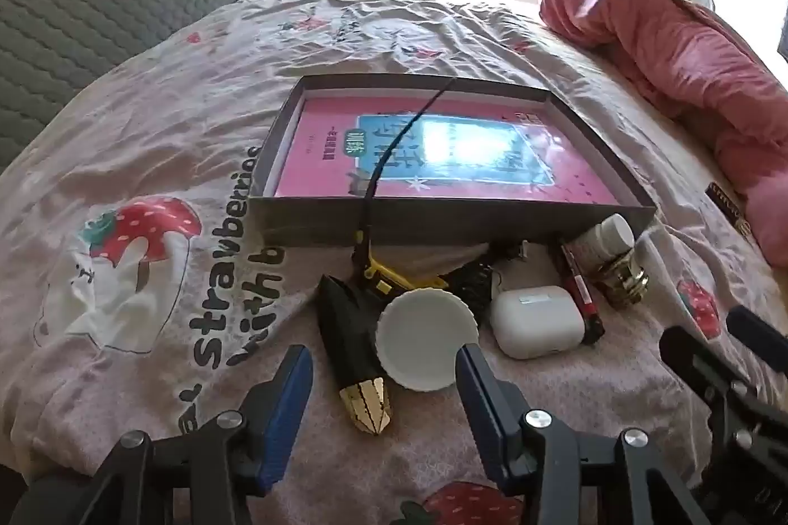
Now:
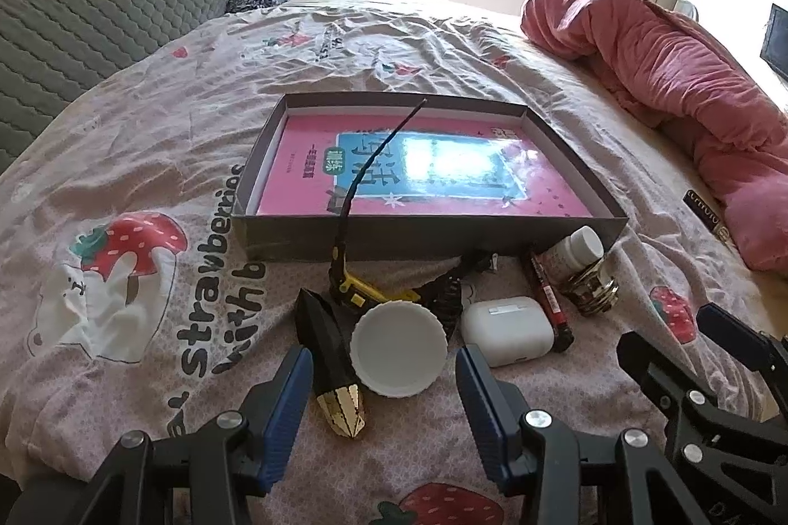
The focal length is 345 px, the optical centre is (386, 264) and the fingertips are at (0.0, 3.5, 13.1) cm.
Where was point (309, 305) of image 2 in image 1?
[331, 292]
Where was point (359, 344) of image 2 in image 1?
[385, 334]
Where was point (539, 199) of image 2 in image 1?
[566, 186]
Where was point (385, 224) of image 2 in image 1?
[409, 208]
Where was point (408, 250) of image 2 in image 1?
[435, 235]
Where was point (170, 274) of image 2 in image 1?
[183, 260]
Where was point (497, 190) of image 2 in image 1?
[524, 175]
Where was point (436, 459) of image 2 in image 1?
[463, 456]
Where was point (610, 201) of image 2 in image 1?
[638, 190]
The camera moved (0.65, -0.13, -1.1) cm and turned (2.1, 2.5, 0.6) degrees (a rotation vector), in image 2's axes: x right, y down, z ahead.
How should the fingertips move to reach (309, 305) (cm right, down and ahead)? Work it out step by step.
In image 1: (331, 292)
Lens distortion: small
Corrected for the turn = (331, 292) rotated by (-2.1, -2.5, -0.6) degrees = (316, 306)
Parallax in x = 316 − 309 = 7 px, too small to triangulate
Depth ≈ 18.7 cm
Right of the camera = (x − centre x) × depth / focal length = (309 − 386) × 18.7 / 345 = -4.2 cm
Down from the camera = (y − centre y) × depth / focal length = (305 − 264) × 18.7 / 345 = 2.2 cm
From the fingertips = (right, down, depth) − fingertips = (-4.2, 2.2, 18.7) − (0.0, 3.5, 13.1) = (-4.2, -1.3, 5.6) cm
Between the fingers? no
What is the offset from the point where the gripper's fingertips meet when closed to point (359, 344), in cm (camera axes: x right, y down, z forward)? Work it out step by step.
In image 1: (385, 334)
Lens distortion: small
Corrected for the turn = (385, 334) rotated by (-2.1, -2.5, -0.6) degrees = (371, 347)
Parallax in x = 371 − 359 = 12 px
Pixels from centre = 371 − 386 = -15 px
Depth = (focal length × move right − pixels from centre × move ahead) / parallax = (345 × 0.65 − (-15) × (-1.1)) / 12 = (224.25 − 16.5) / 12 = 207.75 / 12 = 17.3 cm
Right of the camera = (x − centre x) × depth / focal length = (359 − 386) × 17.3 / 345 = -1.4 cm
Down from the camera = (y − centre y) × depth / focal length = (344 − 264) × 17.3 / 345 = 4.0 cm
From the fingertips = (right, down, depth) − fingertips = (-1.4, 4.0, 17.3) − (0.0, 3.5, 13.1) = (-1.4, 0.5, 4.2) cm
Between the fingers? no
